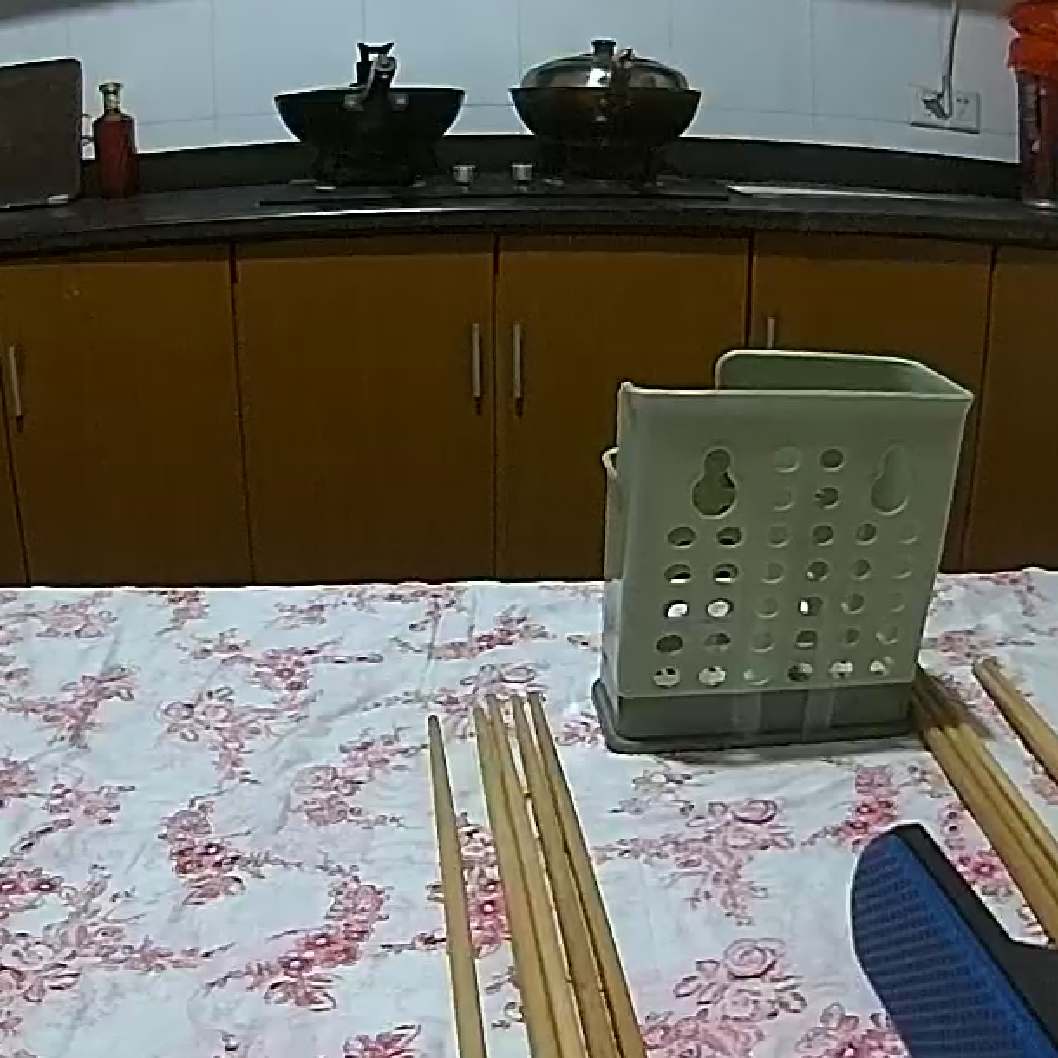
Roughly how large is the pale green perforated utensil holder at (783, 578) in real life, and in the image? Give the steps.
Real size ≈ 15.8 cm
Edge pixels: (770, 744), (796, 351)
Size in pixels = sqrt((796 - 770)^2 + (744 - 351)^2) = 394 px
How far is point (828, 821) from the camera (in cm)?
35.3
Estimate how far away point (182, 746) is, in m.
0.41
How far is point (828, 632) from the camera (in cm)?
38.8
